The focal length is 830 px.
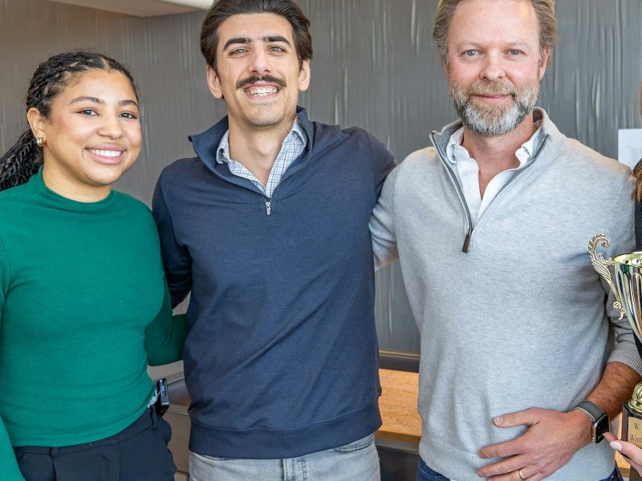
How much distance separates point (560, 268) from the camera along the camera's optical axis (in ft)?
4.58

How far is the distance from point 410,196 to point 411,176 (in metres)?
0.05

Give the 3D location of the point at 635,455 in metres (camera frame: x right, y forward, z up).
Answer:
(0.46, 1.15, -0.31)

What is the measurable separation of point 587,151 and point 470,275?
12.9 inches

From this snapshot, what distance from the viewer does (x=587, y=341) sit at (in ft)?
4.71

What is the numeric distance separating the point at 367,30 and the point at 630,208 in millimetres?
2009

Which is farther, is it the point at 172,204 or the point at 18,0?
the point at 18,0

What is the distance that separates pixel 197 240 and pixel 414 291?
1.41 feet

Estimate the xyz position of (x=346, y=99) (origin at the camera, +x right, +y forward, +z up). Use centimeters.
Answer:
(11, 333, 56)

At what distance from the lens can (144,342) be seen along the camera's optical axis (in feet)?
5.25

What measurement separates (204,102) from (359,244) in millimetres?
2253

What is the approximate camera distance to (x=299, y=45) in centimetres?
175

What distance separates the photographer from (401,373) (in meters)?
2.77

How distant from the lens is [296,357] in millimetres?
1578

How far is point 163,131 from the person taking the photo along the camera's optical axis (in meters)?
3.90

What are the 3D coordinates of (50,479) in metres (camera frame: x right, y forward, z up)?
(-0.44, 1.39, -0.40)

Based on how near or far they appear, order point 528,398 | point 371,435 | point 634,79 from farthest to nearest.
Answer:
point 634,79
point 371,435
point 528,398

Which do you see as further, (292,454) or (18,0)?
(18,0)

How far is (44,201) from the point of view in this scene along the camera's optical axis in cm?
146

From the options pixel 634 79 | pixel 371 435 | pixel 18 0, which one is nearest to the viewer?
pixel 371 435

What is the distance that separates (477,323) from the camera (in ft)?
4.69

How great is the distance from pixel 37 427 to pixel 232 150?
2.11 feet
